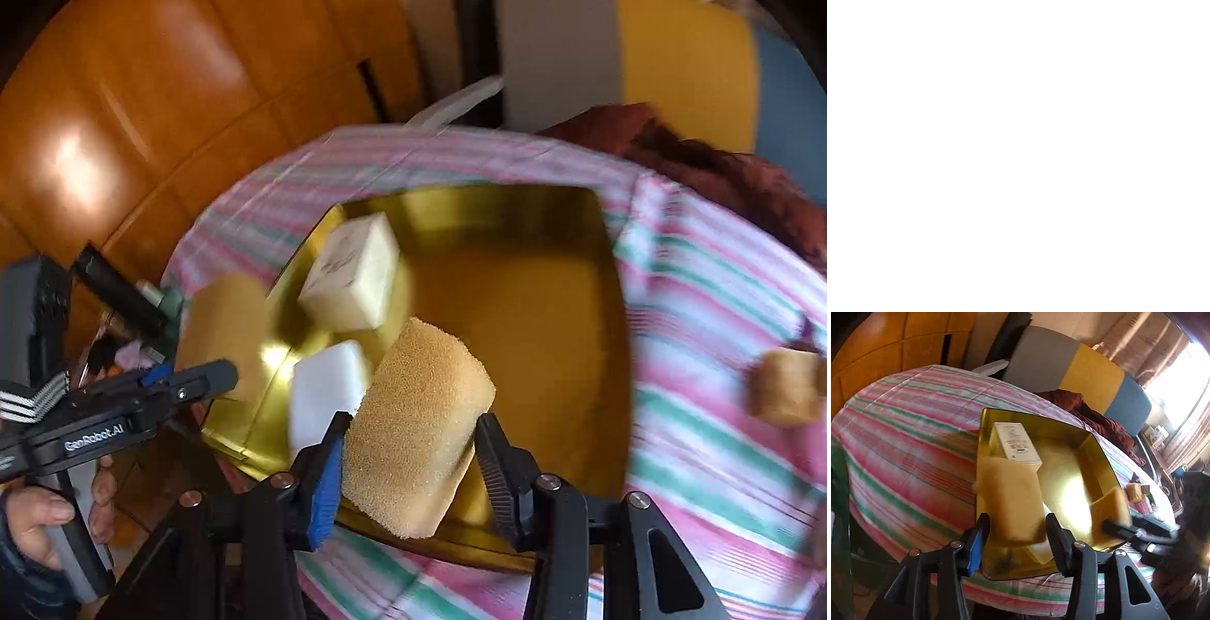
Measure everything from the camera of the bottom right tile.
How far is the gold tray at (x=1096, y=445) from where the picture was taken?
Its depth is about 12.4 inches.
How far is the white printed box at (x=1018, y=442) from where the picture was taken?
Its depth is about 8.7 inches.
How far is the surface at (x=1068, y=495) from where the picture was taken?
Its depth is about 10.3 inches.
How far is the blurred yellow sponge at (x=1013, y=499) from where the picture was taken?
Its depth is about 4.6 inches.
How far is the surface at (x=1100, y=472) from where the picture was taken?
Its depth is about 12.0 inches.
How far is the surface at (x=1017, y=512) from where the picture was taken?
Its depth is about 4.4 inches.
